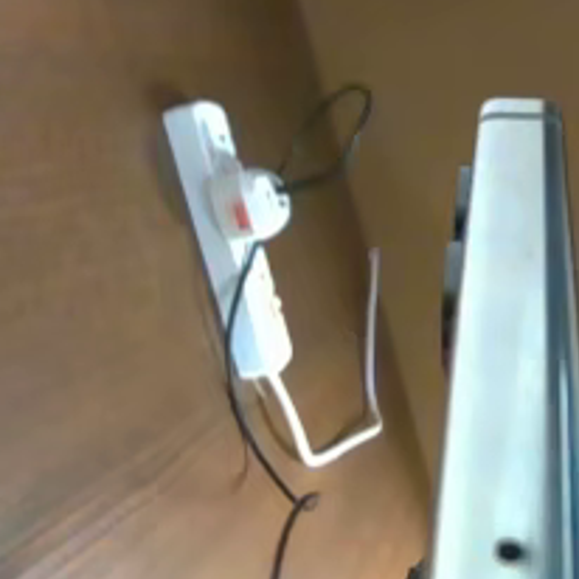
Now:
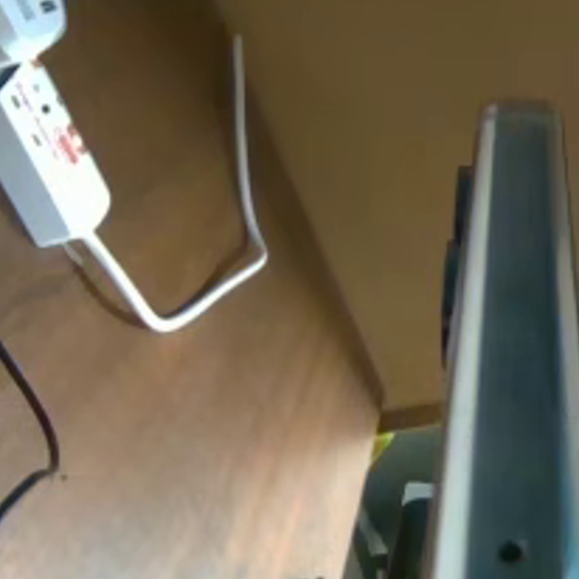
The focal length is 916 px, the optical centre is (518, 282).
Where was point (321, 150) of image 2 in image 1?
[430, 347]
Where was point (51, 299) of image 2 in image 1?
[244, 419]
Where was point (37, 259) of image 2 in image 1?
[239, 387]
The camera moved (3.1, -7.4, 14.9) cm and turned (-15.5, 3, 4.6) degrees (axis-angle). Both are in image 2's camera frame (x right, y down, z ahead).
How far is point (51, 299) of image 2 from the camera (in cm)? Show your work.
Same point in image 1: (244, 419)
Lens distortion: small
Corrected for the turn = (244, 419) rotated by (15.5, -3, -4.6) degrees = (195, 194)
Parallax in x = 195 - 51 = 144 px
Pixels from centre = 195 - 518 = -323 px
Depth = (focal length * move right - pixels from centre * move ahead) / parallax = (916 * 3.1 - (-323) * 14.9) / 144 = (2839.6 - (-4812.7)) / 144 = 7652.3 / 144 = 53.1 cm
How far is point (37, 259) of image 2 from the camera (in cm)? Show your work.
Same point in image 1: (239, 387)
Lens distortion: small
Corrected for the turn = (239, 387) rotated by (15.5, -3, -4.6) degrees = (184, 162)
Parallax in x = 184 - 37 = 147 px
Pixels from centre = 184 - 518 = -334 px
Depth = (focal length * move right - pixels from centre * move ahead) / parallax = (916 * 3.1 - (-334) * 14.9) / 147 = (2839.6 - (-4976.6)) / 147 = 7816.2 / 147 = 53.2 cm
